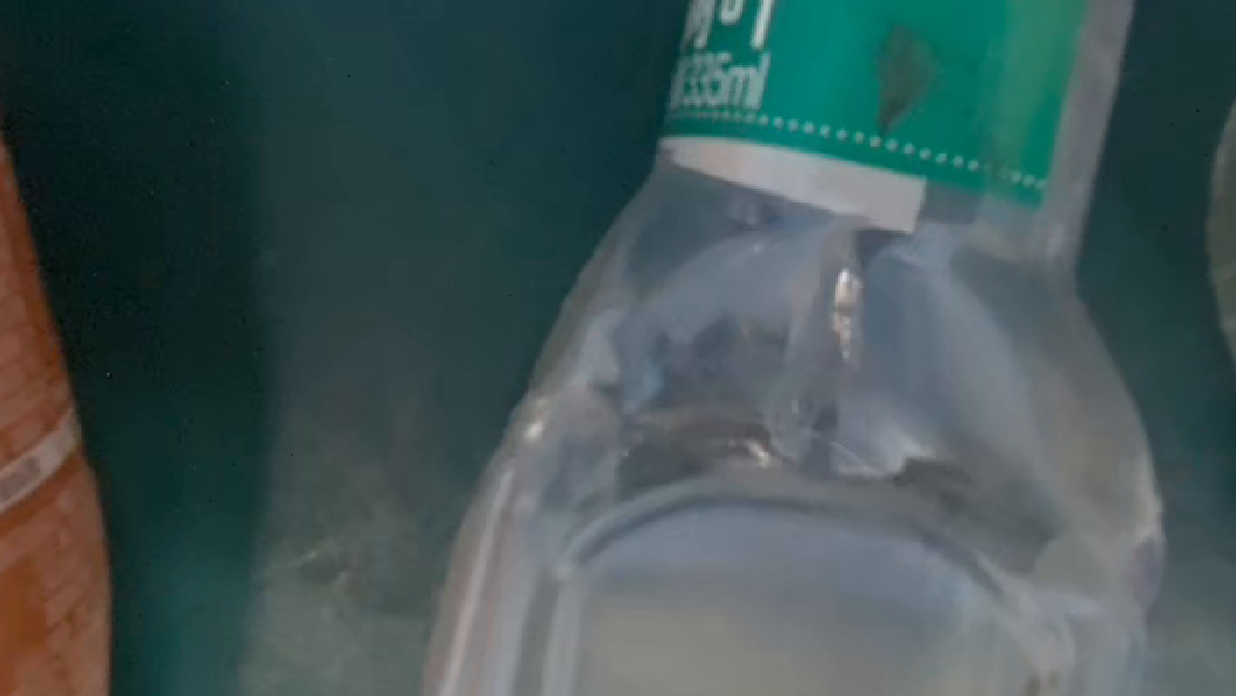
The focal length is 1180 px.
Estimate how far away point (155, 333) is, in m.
0.147
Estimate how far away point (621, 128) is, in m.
0.139
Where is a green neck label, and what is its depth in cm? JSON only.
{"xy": [873, 39], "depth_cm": 9.5}
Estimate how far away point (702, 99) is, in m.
0.103
